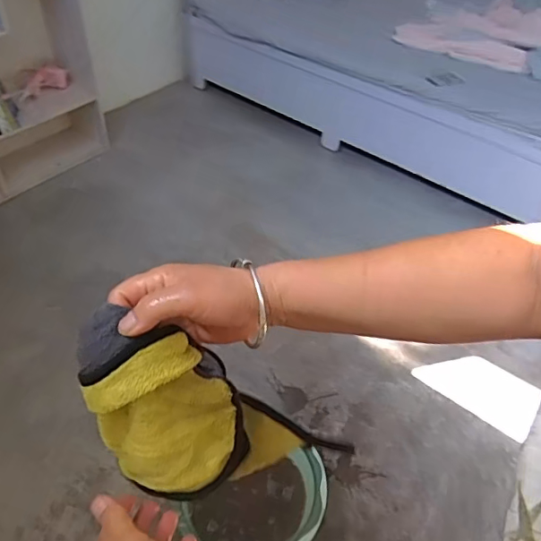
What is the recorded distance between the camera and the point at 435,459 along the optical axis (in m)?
1.380

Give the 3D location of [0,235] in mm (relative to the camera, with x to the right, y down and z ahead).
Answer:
(-1037, -136, 1916)

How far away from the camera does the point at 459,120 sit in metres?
1.811

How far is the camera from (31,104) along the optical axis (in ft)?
6.560

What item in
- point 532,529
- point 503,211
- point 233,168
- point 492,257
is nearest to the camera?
point 532,529

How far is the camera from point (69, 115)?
2151 mm

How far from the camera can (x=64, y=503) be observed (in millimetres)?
1266

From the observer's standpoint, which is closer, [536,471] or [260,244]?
[536,471]

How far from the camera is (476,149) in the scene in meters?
1.801

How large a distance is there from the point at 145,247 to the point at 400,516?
3.962ft

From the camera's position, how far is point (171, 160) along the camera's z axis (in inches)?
94.79

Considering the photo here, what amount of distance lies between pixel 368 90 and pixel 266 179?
54.3cm

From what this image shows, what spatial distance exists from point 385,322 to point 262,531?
1.018 m

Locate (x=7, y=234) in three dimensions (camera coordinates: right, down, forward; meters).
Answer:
(-1.023, -0.141, 1.941)

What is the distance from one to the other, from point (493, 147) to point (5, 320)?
1771 millimetres

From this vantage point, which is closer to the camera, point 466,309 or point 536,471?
point 536,471

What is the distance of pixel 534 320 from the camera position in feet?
1.169

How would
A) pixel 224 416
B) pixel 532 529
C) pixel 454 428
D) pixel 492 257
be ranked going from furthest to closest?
pixel 454 428, pixel 224 416, pixel 492 257, pixel 532 529

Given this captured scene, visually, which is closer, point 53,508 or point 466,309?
point 466,309

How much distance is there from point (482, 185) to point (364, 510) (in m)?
1.273

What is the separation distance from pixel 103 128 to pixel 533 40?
184.4cm

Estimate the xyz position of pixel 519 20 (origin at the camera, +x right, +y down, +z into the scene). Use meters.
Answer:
(1.027, -1.035, 2.061)

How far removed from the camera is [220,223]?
197.6 centimetres
